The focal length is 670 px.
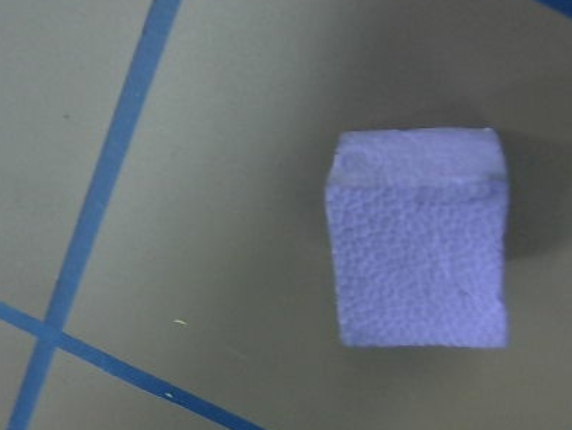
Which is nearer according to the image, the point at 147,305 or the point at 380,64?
the point at 380,64

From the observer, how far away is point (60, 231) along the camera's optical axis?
1.005ft

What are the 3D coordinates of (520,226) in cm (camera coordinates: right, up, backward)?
(9.2, -0.5, -25.8)

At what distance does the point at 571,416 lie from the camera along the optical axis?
11.21 inches

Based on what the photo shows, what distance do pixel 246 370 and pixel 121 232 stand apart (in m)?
0.084

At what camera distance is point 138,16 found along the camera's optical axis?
0.262 m

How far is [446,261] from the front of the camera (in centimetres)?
20.3

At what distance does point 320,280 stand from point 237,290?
0.124 feet

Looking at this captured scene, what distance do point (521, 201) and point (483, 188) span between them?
69 mm

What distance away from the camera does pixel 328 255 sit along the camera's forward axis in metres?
0.282

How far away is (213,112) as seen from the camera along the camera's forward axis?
270 millimetres

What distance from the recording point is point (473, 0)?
23.2 centimetres

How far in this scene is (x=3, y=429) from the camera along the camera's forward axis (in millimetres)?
362

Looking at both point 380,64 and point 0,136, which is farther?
point 0,136

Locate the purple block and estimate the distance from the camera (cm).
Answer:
(419,239), 20.3 cm

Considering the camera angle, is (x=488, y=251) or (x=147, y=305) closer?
(x=488, y=251)

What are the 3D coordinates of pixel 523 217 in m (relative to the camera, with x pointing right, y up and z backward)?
(0.093, -0.001, -0.256)

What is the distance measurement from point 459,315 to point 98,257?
170 millimetres
